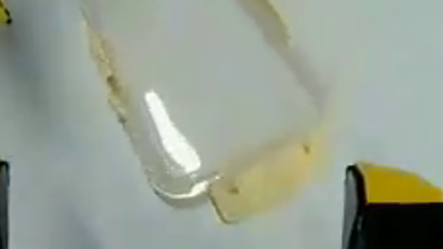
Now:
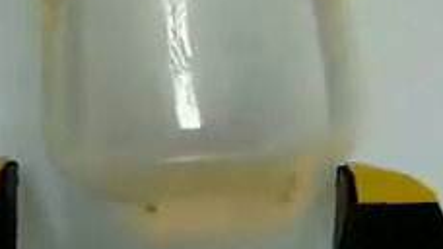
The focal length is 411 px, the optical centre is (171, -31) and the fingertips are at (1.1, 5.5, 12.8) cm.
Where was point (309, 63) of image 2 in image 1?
[284, 79]
